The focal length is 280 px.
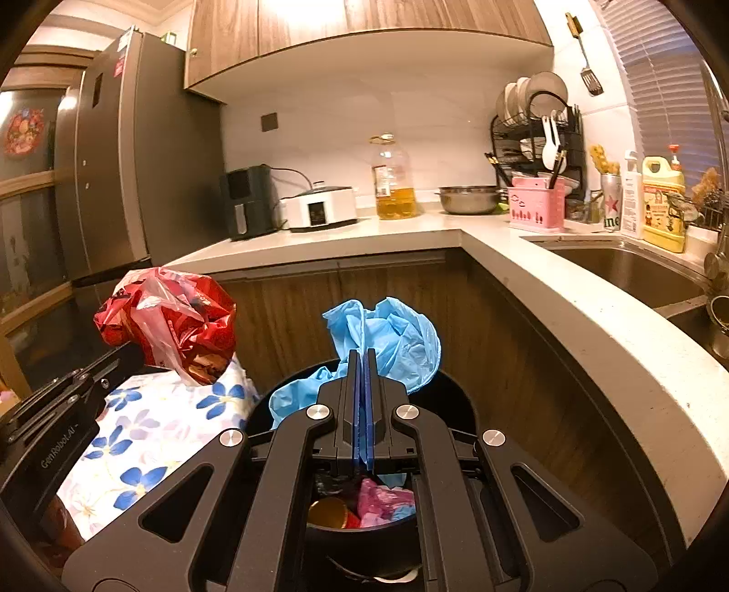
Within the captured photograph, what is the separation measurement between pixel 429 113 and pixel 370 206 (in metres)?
0.536

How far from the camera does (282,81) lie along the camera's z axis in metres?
1.026

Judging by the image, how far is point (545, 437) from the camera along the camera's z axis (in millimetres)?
283

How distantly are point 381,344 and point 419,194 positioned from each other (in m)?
1.177

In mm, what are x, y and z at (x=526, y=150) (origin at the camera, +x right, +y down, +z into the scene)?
(595, -503, 776)

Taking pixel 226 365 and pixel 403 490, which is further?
pixel 403 490

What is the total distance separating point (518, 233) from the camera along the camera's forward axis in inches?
22.37

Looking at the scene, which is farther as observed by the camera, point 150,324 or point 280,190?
point 280,190

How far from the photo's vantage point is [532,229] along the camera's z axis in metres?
0.577

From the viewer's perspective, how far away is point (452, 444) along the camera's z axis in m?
0.064

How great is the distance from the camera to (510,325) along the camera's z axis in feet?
1.468

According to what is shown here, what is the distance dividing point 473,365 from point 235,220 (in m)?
1.005

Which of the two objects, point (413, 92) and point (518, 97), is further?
point (413, 92)

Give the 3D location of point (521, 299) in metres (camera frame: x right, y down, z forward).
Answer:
(0.219, 0.013, 0.334)

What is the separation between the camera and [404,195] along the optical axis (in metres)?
0.998

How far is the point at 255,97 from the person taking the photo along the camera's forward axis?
108.4 centimetres

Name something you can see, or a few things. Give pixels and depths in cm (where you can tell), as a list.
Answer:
- black trash bin (455, 401): 26.0 cm
- sink (638, 269)
- crumpled blue plastic bag (387, 332): 14.5 cm
- white L-shaped counter (569, 310): 21.4 cm

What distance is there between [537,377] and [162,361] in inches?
17.25
